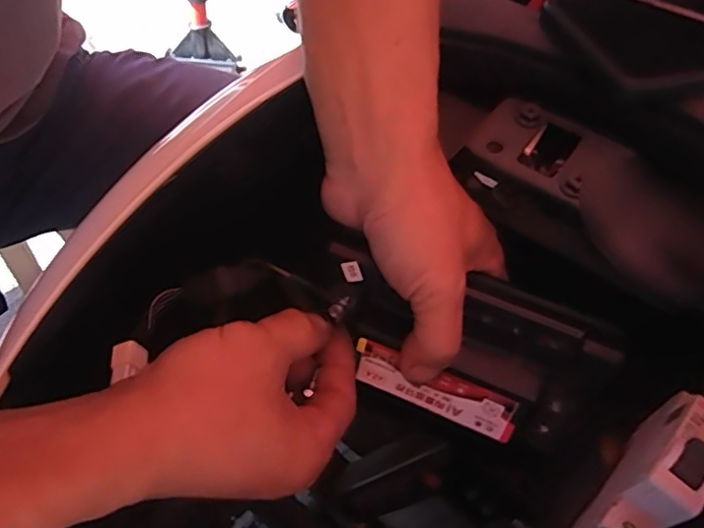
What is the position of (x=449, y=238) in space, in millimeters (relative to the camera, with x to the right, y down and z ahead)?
(42, -11, 257)

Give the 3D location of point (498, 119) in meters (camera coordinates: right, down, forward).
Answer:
(0.072, -0.072, 0.287)

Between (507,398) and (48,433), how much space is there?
7.81 inches

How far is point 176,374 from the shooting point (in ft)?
0.745

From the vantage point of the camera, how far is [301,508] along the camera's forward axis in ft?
1.858

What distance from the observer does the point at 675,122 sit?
25.8cm

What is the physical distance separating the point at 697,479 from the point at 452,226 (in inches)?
4.98

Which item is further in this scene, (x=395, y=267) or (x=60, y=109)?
(x=60, y=109)

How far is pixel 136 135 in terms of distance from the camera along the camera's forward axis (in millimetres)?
442

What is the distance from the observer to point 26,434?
0.635 feet

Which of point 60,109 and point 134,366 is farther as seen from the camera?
point 60,109

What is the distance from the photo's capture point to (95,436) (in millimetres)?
203

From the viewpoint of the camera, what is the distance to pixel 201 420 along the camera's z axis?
0.728ft

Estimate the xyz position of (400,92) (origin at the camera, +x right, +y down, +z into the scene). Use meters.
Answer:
(0.021, -0.073, 0.244)

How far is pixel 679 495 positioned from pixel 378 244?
144mm

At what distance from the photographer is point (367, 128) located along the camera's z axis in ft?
0.818

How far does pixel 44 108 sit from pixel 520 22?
320mm

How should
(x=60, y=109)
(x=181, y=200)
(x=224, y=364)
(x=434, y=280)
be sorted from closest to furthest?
(x=224, y=364) → (x=434, y=280) → (x=181, y=200) → (x=60, y=109)

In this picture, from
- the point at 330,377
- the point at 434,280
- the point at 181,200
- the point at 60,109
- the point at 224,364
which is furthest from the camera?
the point at 60,109

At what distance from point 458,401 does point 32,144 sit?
336mm

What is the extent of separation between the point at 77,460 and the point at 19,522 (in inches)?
0.91

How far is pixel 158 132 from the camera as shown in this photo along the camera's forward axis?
1.488ft

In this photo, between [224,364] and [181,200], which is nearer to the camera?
[224,364]
